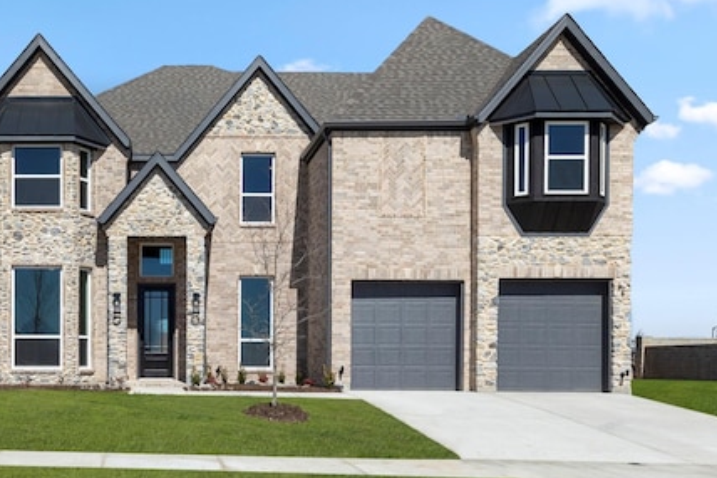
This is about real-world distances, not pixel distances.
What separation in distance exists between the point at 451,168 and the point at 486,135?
4.44 ft

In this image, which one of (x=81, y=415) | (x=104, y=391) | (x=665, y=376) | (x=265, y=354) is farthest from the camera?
(x=665, y=376)

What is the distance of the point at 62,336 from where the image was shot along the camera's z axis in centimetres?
2156

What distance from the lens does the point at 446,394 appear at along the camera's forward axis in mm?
21327

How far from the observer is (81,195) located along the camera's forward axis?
2245 cm

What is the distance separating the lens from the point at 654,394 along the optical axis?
75.9ft

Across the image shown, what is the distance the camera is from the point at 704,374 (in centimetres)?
3061

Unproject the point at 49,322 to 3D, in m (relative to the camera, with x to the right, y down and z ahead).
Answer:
(-9.04, 2.44, 21.65)

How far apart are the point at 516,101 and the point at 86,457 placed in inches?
600

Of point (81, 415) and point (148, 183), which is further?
point (148, 183)

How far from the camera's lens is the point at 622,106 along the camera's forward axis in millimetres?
22738

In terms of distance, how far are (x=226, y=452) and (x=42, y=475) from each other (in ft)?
11.0

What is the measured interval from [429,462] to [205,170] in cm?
1406

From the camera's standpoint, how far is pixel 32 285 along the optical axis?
21777mm

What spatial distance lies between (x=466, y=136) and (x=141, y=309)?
11.3 metres

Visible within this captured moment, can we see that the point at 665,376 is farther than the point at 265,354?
Yes

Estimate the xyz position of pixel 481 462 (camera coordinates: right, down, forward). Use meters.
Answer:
(2.10, 3.82, 13.24)

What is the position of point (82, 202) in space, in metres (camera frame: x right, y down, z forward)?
(-8.33, -1.12, 22.56)

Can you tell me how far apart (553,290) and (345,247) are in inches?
243

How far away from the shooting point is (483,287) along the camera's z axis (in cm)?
2209

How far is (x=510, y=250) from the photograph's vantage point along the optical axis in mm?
22249

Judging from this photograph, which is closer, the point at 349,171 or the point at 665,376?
the point at 349,171

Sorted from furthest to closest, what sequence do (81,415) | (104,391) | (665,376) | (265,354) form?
(665,376)
(265,354)
(104,391)
(81,415)
